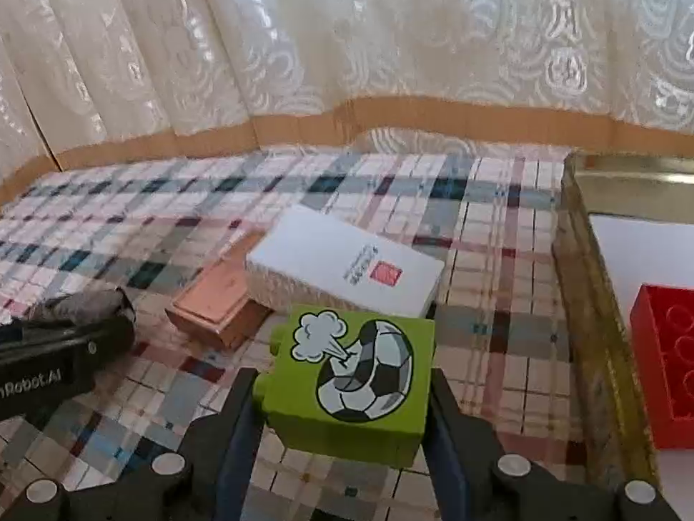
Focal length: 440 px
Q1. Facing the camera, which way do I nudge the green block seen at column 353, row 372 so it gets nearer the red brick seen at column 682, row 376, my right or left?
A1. left

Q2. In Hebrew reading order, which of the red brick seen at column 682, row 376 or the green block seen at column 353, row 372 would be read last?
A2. the green block

